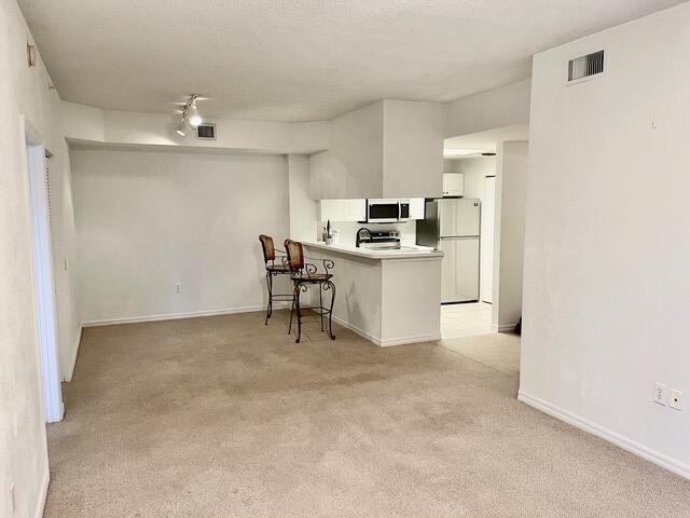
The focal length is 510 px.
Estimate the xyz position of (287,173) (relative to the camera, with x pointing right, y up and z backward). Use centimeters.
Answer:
(-82, 122, -723)

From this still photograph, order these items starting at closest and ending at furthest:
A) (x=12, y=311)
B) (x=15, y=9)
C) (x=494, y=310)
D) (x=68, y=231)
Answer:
(x=12, y=311)
(x=15, y=9)
(x=68, y=231)
(x=494, y=310)

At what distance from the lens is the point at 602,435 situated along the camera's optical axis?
10.7 ft

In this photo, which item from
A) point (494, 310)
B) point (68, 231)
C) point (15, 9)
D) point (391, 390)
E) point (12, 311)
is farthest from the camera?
point (494, 310)

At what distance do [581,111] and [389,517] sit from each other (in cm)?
271

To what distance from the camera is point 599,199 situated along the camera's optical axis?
3207 mm

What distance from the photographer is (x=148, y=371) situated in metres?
4.66

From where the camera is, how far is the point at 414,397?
397 centimetres

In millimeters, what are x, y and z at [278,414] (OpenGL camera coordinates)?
(-478, -1123, -3658)

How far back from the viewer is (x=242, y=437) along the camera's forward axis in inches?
130

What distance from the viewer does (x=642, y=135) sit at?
2945 mm

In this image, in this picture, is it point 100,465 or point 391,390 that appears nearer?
point 100,465

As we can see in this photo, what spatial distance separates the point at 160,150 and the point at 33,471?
4.81 meters

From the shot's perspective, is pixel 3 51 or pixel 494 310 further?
pixel 494 310

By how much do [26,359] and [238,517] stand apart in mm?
1262

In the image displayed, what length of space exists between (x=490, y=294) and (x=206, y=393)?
4.99 meters

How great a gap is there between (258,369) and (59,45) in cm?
297

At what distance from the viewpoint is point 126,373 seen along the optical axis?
4.61 m

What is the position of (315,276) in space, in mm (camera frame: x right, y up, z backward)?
(-338, -203, -5781)

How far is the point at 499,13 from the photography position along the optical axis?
2826 millimetres

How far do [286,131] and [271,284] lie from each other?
6.68ft

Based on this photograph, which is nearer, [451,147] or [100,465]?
[100,465]

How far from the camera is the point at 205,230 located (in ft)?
22.7
